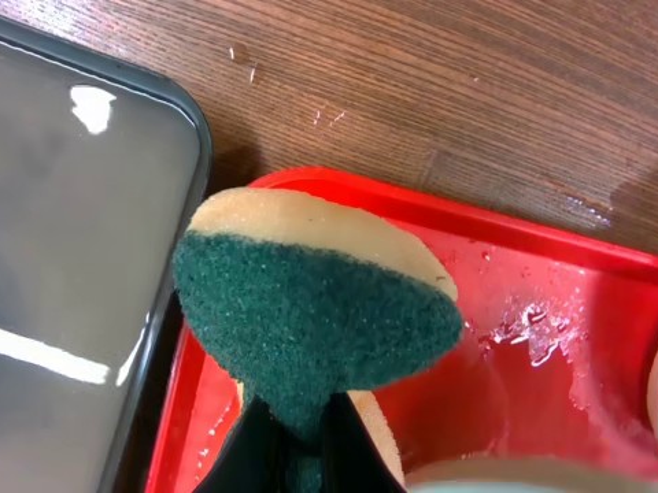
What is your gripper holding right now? A two-sided sponge
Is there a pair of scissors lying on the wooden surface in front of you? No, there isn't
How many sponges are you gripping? One
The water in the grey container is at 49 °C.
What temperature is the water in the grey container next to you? The water in the grey container is at 49 °C.
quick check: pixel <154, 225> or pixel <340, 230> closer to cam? pixel <340, 230>
